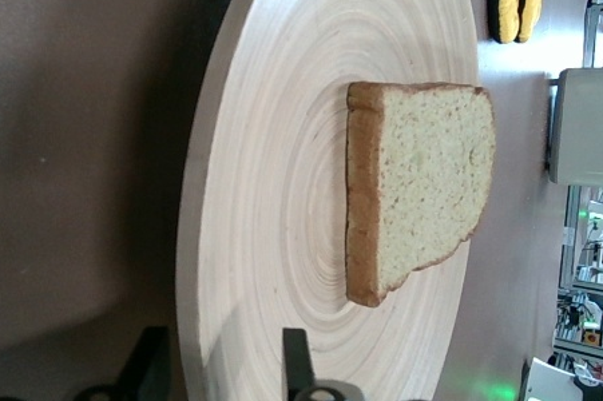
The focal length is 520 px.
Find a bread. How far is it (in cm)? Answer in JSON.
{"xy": [420, 138], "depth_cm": 28.7}
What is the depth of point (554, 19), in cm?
101.1
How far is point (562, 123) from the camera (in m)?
1.09
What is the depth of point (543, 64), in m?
0.94
